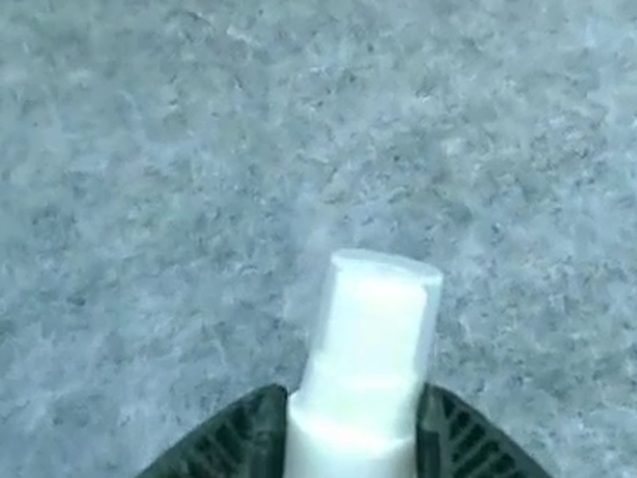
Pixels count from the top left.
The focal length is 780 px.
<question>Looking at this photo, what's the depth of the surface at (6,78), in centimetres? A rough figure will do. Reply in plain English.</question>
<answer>The surface at (6,78) lies at roughly 20 centimetres from the camera.</answer>
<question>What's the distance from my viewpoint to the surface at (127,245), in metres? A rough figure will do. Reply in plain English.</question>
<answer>From the viewpoint of this photo, the surface at (127,245) is 0.18 metres away.</answer>
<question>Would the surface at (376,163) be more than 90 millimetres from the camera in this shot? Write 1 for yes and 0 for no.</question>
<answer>1</answer>
